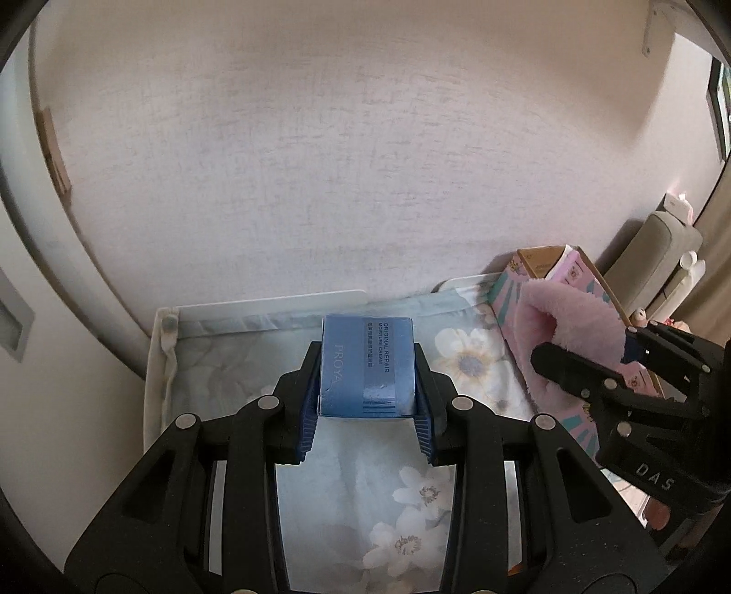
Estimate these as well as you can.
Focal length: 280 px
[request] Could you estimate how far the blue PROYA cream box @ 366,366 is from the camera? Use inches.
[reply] 4 in
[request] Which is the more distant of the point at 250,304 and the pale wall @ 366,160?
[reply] The point at 250,304
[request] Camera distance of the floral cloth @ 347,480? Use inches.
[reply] 10 in
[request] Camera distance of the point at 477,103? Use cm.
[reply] 19 cm
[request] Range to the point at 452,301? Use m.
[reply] 0.40 m
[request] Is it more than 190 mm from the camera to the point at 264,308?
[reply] Yep
